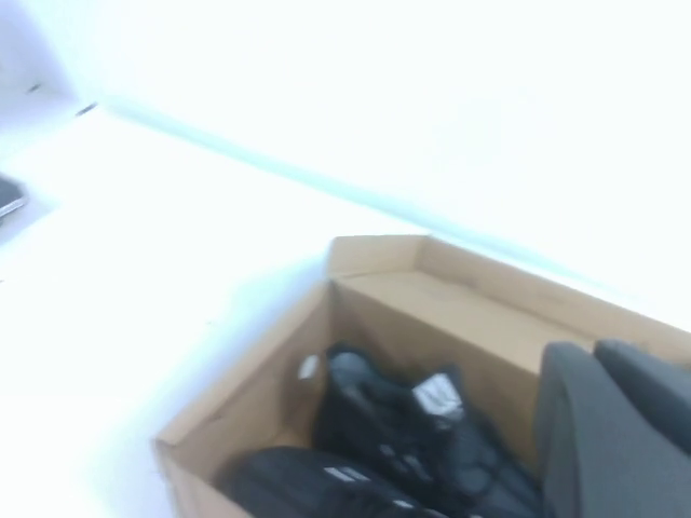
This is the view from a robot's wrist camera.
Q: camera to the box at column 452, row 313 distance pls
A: Around 56.4 centimeters
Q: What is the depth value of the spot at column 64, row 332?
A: Around 75.5 centimeters
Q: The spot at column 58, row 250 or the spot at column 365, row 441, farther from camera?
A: The spot at column 58, row 250
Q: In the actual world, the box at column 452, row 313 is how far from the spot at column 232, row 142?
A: Around 55.9 centimeters
